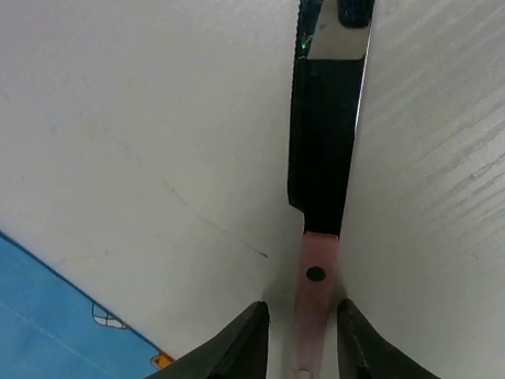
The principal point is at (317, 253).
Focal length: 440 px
Q1. Report the 3D vector pointing from the gripper's fingertips to the pink handle. Axes: x right, y up, z backward. Units: millimeters.
A1. (6, 20, 15)

